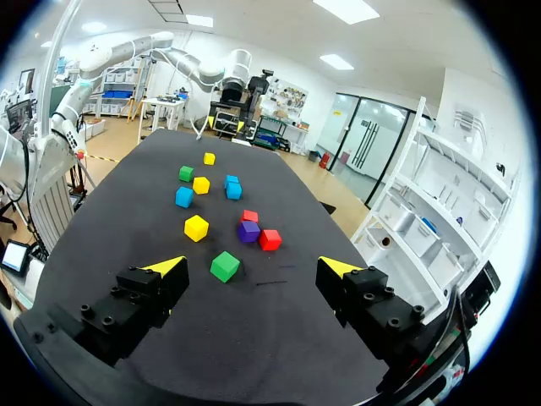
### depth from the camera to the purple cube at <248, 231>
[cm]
Approx. 32.5 centimeters

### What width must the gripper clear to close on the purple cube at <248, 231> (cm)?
Approx. 4.0 centimeters

